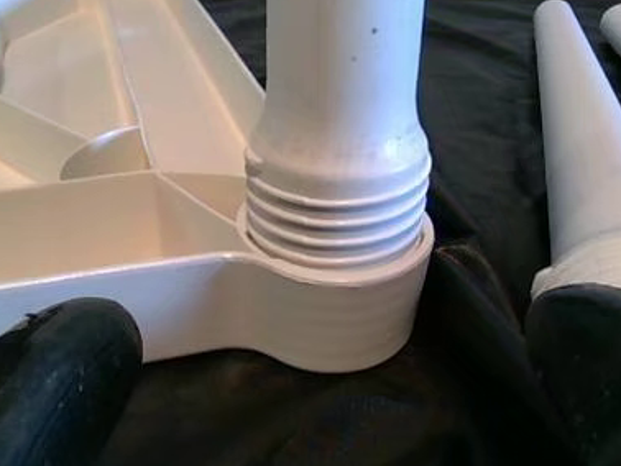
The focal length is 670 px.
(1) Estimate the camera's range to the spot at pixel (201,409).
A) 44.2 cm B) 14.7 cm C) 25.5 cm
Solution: B)
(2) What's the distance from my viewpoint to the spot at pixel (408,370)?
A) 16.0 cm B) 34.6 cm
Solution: A)
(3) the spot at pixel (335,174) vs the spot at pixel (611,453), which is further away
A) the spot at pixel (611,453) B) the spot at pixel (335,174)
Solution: B)
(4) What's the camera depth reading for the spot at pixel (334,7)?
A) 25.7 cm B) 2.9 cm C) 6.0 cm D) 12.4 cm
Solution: D)
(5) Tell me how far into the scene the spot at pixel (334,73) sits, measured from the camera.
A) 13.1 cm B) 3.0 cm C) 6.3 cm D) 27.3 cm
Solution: A)
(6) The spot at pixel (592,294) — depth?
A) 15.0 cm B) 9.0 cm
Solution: B)
